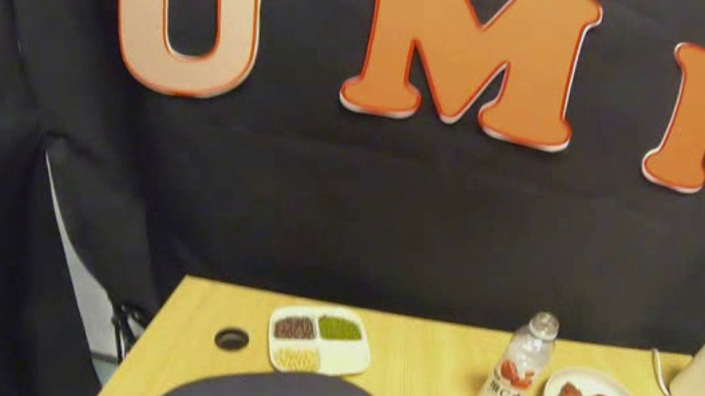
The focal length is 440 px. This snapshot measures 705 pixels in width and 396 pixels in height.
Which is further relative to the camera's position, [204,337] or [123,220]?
[123,220]

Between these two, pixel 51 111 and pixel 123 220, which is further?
pixel 123 220

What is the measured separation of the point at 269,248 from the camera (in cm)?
76.9

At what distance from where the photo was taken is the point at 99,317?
100.1 centimetres

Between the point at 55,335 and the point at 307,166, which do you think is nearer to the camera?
the point at 307,166

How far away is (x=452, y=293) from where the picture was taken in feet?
2.471

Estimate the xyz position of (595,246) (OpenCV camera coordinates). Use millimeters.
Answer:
(434, 77, 669)

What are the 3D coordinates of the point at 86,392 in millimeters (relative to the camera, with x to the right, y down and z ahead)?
(-798, 640, 974)

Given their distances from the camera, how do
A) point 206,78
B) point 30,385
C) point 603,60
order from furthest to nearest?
1. point 30,385
2. point 206,78
3. point 603,60

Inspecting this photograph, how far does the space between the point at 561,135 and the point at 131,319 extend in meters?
1.134

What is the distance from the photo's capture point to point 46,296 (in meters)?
0.817

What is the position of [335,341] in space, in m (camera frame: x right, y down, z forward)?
(-0.025, 0.258, 0.643)

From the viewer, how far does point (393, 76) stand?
605 millimetres

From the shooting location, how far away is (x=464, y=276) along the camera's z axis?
0.735 metres

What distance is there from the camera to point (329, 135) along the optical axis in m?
0.663

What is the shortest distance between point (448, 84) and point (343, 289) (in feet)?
1.492

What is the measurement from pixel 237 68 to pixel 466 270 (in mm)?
540

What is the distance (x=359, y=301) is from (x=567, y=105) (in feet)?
1.789

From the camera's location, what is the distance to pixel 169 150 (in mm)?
722

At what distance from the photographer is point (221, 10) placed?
1.931ft

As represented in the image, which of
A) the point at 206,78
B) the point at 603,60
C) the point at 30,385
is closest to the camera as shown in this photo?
the point at 603,60

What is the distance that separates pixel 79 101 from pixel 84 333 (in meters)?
0.753

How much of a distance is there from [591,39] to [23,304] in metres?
1.248
